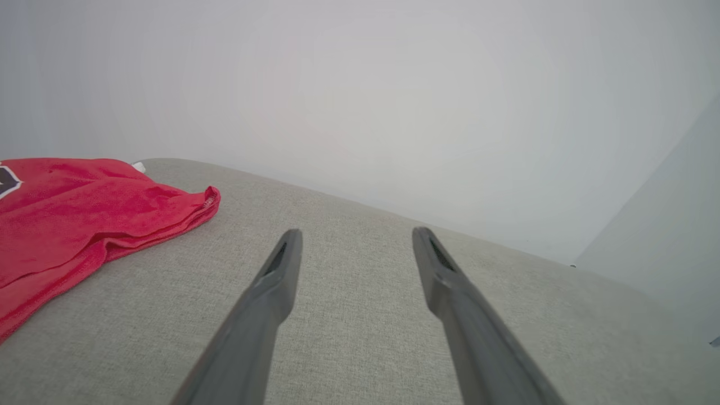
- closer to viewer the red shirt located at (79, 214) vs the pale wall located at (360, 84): The red shirt.
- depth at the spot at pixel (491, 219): 26.9 inches.
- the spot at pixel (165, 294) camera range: 9.2 inches.
